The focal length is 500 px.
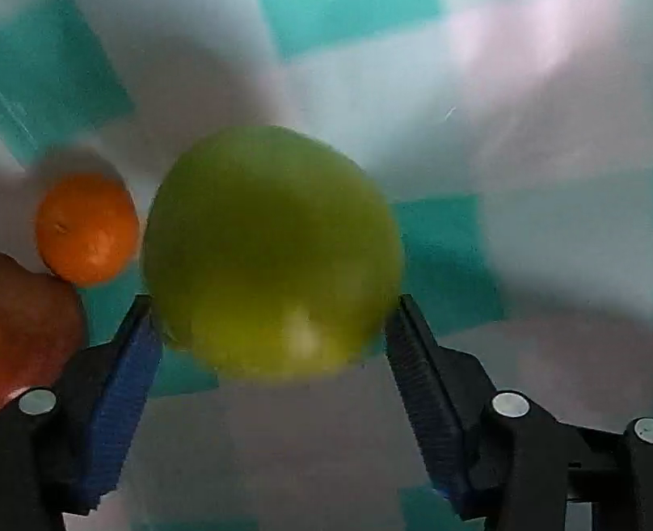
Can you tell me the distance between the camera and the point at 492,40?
0.128m

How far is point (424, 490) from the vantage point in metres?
0.171

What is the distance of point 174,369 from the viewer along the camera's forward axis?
0.180 meters

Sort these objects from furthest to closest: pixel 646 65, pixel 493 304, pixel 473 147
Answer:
pixel 493 304, pixel 473 147, pixel 646 65

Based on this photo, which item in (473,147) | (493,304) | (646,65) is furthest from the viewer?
(493,304)

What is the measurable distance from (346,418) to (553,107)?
12.3 centimetres

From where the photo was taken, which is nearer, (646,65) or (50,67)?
(646,65)

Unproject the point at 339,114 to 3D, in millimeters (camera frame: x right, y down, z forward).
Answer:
(4, -48, 155)

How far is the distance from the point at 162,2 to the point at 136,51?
0.066 ft

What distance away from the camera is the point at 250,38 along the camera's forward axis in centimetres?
14.9

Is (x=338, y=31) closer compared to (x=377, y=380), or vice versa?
(x=338, y=31)

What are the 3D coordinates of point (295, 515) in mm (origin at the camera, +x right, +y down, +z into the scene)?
(-9, 96, 174)

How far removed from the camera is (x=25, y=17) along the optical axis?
13.6cm

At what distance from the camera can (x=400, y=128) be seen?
5.83 inches

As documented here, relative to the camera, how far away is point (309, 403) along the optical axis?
176 mm

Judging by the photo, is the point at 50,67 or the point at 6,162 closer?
the point at 50,67

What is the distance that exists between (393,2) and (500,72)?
0.039m

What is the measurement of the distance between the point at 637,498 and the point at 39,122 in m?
0.210

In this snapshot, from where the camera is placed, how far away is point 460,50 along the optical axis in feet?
0.437

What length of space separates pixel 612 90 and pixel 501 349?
95mm

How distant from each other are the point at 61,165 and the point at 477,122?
15.4 centimetres

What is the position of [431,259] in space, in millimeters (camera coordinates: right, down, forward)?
(34, -1, 158)

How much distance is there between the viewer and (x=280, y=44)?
14.8 cm
